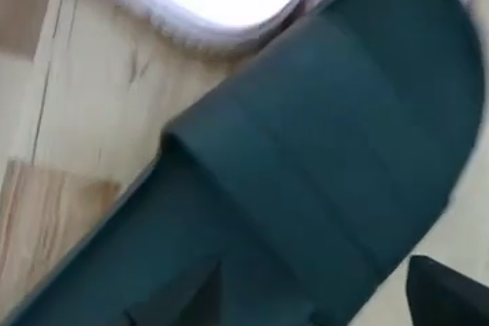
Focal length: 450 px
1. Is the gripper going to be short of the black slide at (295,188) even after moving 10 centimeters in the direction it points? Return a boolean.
False
